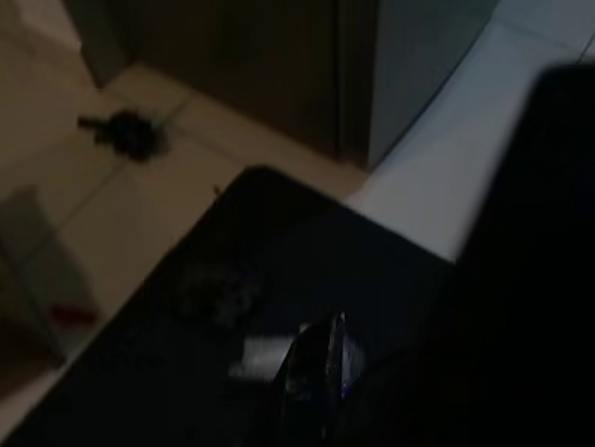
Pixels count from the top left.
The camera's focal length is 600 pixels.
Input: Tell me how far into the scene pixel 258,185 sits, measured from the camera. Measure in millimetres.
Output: 894
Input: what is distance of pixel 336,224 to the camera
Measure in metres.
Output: 0.849
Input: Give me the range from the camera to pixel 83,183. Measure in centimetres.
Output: 92.1
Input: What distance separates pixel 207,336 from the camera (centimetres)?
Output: 76.7
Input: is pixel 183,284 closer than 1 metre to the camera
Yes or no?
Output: Yes
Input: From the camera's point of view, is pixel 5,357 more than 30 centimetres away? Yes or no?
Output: Yes
